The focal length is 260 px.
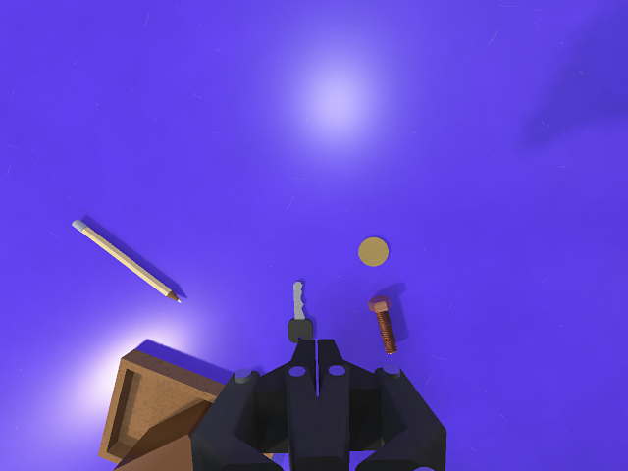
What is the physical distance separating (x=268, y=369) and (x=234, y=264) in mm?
100

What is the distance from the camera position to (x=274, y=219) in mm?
219

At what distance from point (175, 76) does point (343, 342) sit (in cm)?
26.3

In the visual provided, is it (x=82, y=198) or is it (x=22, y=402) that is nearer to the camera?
(x=82, y=198)

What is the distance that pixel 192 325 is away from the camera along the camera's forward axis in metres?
0.239

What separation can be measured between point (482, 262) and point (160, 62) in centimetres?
30.5

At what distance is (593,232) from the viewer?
0.634 ft

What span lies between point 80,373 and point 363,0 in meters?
0.414

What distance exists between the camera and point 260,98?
209mm

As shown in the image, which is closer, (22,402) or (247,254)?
(247,254)

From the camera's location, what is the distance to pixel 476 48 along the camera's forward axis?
7.41 inches

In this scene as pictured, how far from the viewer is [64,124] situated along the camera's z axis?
0.758ft

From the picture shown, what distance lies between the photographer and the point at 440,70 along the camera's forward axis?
192 mm

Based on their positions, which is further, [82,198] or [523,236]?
[82,198]

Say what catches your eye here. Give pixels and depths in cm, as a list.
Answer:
- coin (373, 251): 21.1 cm
- key (299, 319): 22.4 cm
- pencil (125, 259): 23.2 cm
- bolt (385, 324): 20.7 cm
- block (166, 444): 20.5 cm

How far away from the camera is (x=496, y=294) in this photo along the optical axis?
0.676 feet

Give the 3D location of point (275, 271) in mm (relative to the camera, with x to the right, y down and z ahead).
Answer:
(-33, 31, 225)

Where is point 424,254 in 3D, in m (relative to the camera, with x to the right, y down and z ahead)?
(0.088, 0.015, 0.209)
